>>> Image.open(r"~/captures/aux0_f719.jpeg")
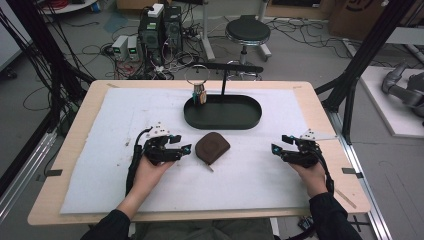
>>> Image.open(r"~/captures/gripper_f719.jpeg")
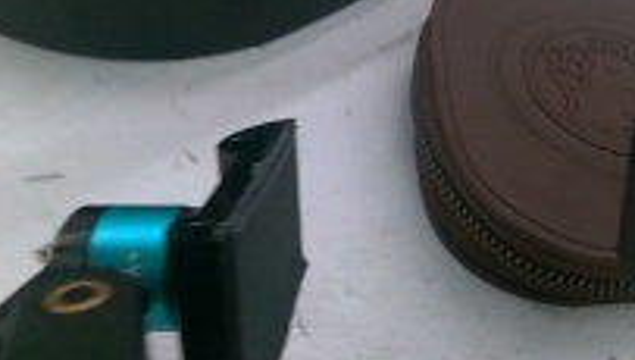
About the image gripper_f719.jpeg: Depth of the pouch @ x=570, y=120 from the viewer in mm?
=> Seen from the camera, the pouch @ x=570, y=120 lies at a depth of 158 millimeters.
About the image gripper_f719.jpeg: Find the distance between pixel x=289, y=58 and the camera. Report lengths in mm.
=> The depth of pixel x=289, y=58 is 207 millimeters.
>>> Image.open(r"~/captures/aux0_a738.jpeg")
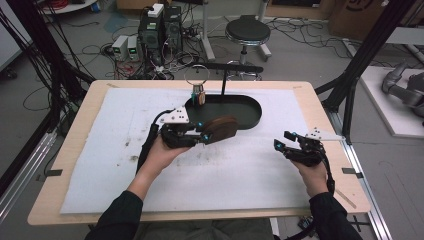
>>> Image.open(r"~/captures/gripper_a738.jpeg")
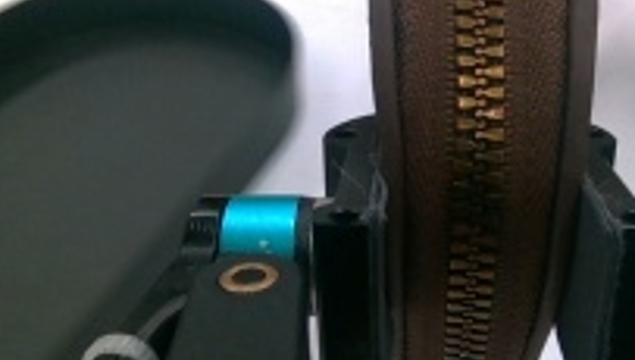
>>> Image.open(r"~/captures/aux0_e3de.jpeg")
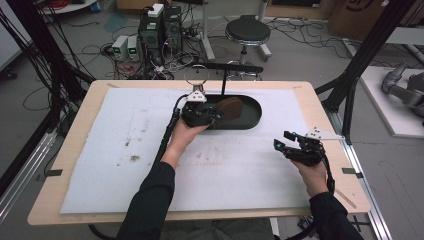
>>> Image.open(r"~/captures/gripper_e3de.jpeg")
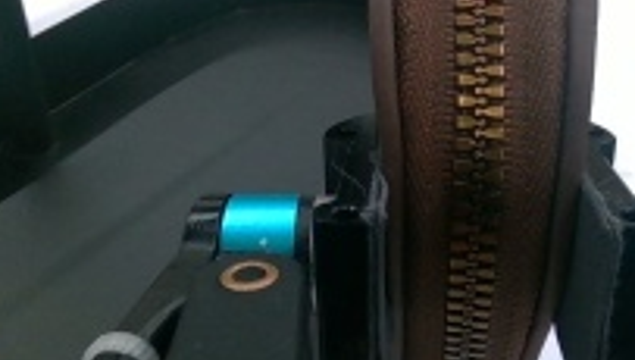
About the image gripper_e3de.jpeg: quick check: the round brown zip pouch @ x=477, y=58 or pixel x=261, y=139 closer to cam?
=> Of the round brown zip pouch @ x=477, y=58 and pixel x=261, y=139, the camera is closer to the round brown zip pouch @ x=477, y=58.
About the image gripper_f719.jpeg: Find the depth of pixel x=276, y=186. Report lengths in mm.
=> The range from the camera to pixel x=276, y=186 is 89 millimeters.
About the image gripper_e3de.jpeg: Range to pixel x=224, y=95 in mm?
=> The estimated depth of pixel x=224, y=95 from the camera is 257 millimeters.
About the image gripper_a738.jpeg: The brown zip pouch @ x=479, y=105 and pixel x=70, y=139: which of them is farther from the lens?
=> Given the brown zip pouch @ x=479, y=105 and pixel x=70, y=139, the farther one from the lens is pixel x=70, y=139.
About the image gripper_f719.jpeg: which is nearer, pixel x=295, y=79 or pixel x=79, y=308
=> Between pixel x=295, y=79 and pixel x=79, y=308, the one more in the foreground is pixel x=79, y=308.
